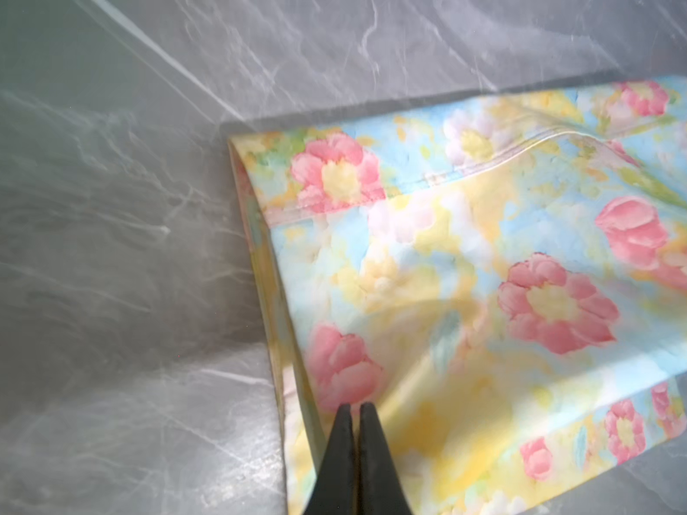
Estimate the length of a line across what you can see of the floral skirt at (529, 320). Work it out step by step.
Actual size: about 26.9 cm
Endpoints: (493, 96), (557, 494)
Size in the image = sqrt((557 - 493)^2 + (494 - 96)^2) = 403 px
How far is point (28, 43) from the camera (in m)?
0.127
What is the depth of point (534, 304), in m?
0.144
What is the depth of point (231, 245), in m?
0.150
